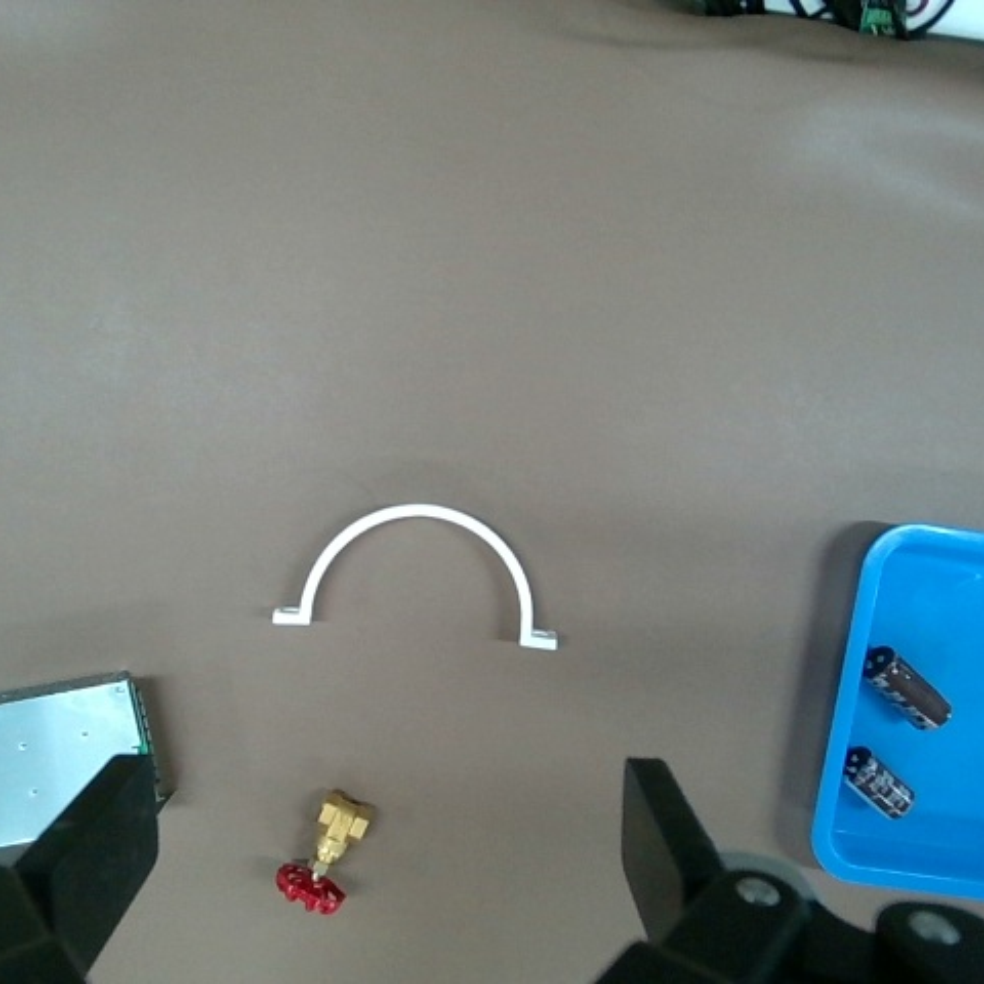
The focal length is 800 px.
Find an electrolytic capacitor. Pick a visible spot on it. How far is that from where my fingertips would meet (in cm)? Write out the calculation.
Where the fingertips would meet: pixel (389, 801), depth ≈ 16.4 cm
Electrolytic capacitor: pixel (890, 675), depth ≈ 56.1 cm
Ahead = object depth - fingertip depth = 56.1 - 16.4 = 39.7 cm
Right of the fingertips ≈ 33.1 cm
Down from the fingertips ≈ 6.2 cm
Total distance = sqrt(ahead^2 + right^2 + down^2) = sqrt(39.7^2 + 33.1^2 + 6.2^2) = 52.1 cm
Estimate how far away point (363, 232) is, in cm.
55.5
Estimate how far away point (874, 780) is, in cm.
56.6
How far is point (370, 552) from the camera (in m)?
0.570
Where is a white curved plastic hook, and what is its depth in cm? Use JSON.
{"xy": [283, 616], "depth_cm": 54.7}
